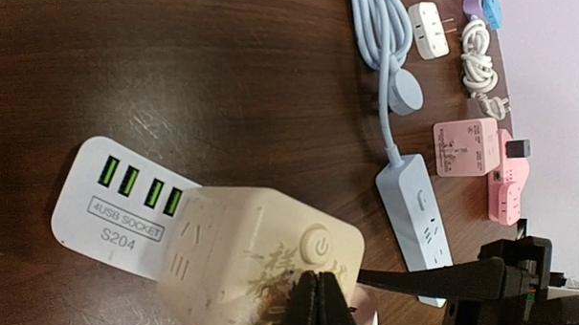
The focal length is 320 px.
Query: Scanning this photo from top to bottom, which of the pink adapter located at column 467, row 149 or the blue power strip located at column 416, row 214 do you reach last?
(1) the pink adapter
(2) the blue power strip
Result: 2
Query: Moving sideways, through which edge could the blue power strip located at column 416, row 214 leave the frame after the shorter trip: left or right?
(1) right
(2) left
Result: 1
